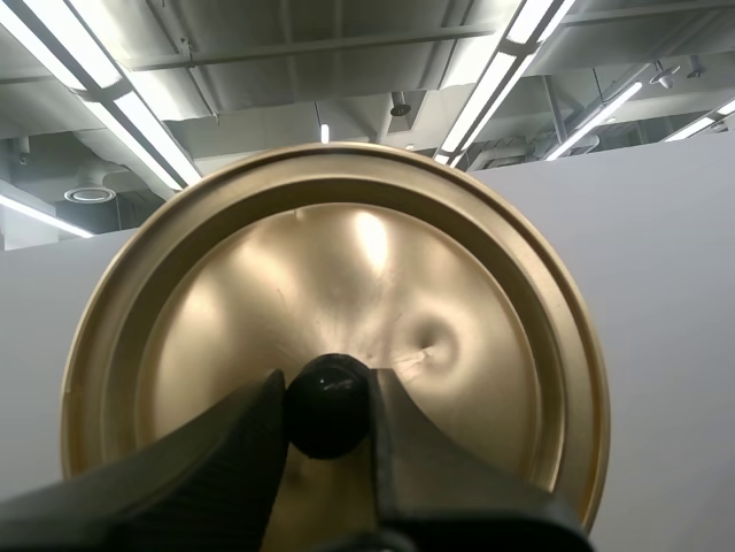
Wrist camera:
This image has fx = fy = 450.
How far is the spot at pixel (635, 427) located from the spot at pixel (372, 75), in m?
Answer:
2.312 m.
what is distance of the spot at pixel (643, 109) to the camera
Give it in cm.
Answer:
381.9 cm.
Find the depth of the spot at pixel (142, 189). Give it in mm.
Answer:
3559 mm.
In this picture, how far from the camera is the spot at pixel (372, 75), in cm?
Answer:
240.3 cm.
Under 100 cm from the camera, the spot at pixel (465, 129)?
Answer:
Nope.
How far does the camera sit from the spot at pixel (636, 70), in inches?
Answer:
126.4 in.
